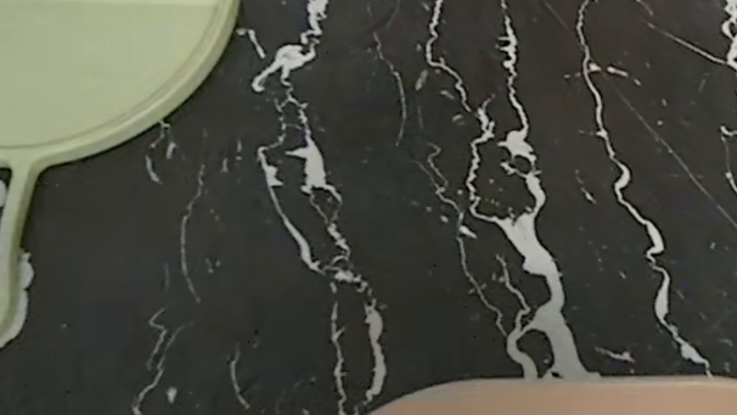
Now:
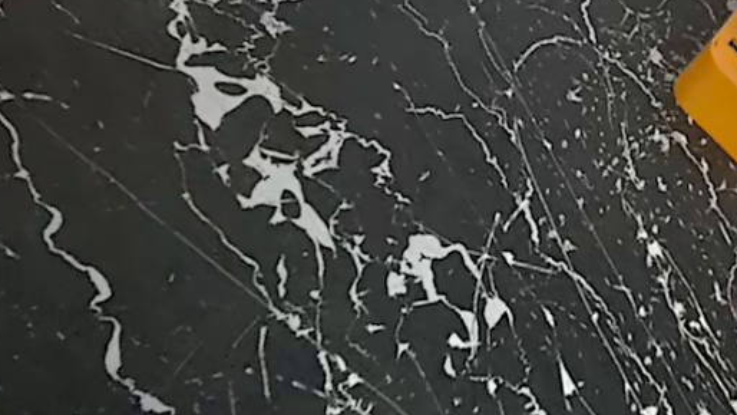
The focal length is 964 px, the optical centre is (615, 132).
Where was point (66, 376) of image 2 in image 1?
[624, 311]
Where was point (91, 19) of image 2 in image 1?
[662, 12]
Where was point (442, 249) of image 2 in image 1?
out of view
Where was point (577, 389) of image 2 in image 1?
out of view
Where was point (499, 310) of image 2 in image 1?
out of view
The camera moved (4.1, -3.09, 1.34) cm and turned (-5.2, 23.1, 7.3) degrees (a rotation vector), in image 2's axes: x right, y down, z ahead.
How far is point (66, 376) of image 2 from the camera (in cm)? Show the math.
Same point in image 1: (624, 311)
Lens distortion: small, but non-square pixels can throw off triangulation
Estimated depth ≈ 26.3 cm
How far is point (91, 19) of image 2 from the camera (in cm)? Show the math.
Same point in image 1: (662, 12)
Lens distortion: small
Without the rotation = (662, 12) rotated by (5.2, -23.1, -7.3) degrees = (233, -70)
Shift in x = 233 - 91 = 142 px
Pixels from centre = 233 - 615 = -382 px
Depth = (focal length × move right - pixels from centre × move ahead) / shift = (964 × 4.1 - (-382) × 1.34) / 142 = (3952.4 - (-511.88)) / 142 = 4464.28 / 142 = 31.4 cm
